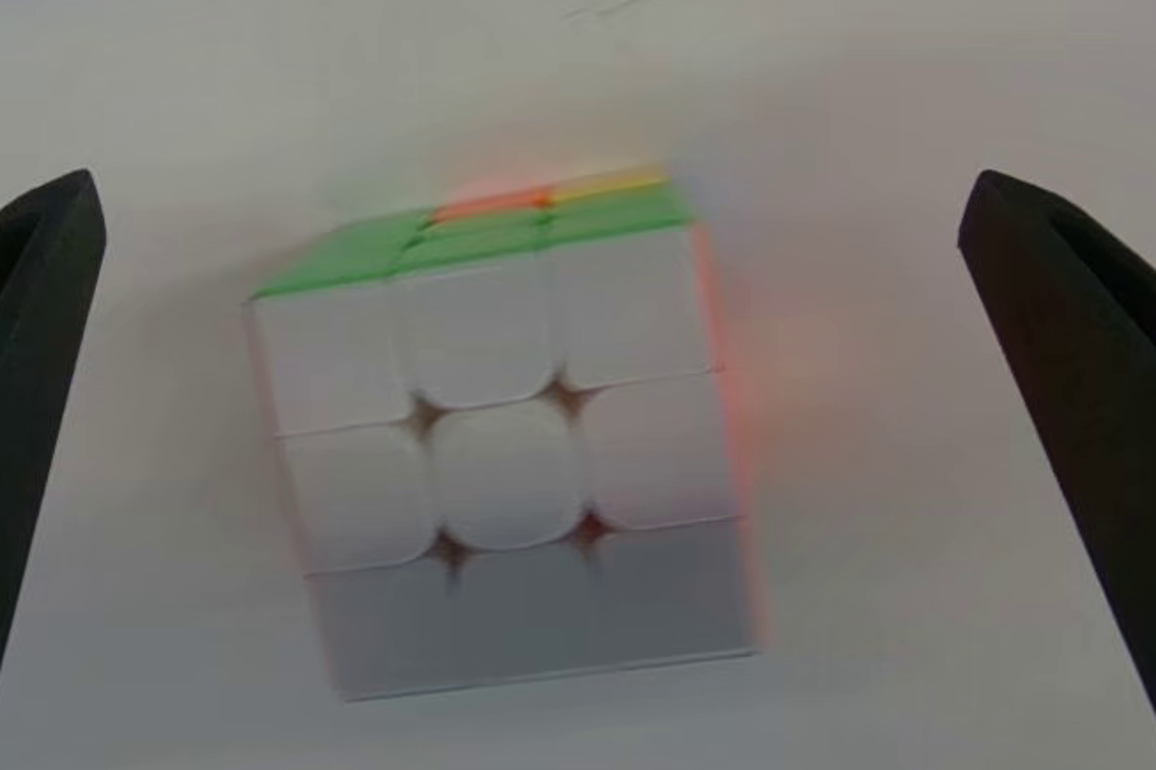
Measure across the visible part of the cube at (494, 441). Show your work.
Real size: about 5.4 cm
Endpoints: (285, 475), (720, 405)
Size in pixels = sqrt((720 - 285)^2 + (475 - 405)^2) = 441 px
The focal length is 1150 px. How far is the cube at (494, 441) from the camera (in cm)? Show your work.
Distance from the camera = focal length * real size / size in pixels = 1150 * 5.4 / 441 = 14.1 cm
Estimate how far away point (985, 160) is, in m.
0.180
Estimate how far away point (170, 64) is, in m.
0.193
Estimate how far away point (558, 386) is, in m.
0.139
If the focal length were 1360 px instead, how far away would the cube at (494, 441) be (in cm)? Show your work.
Distance from the camera = focal length * real size / size in pixels = 1360 * 5.4 / 441 = 16.7 cm
